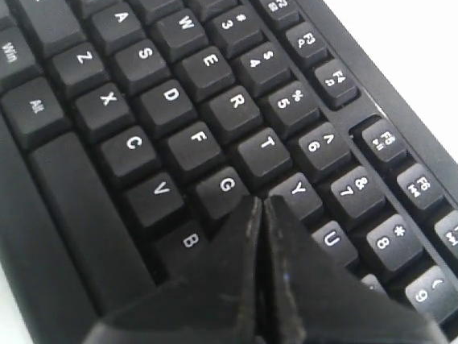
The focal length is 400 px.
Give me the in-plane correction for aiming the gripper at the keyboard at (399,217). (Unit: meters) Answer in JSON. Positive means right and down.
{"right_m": 0.045, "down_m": -0.003}
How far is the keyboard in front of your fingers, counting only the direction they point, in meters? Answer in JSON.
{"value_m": 0.010}
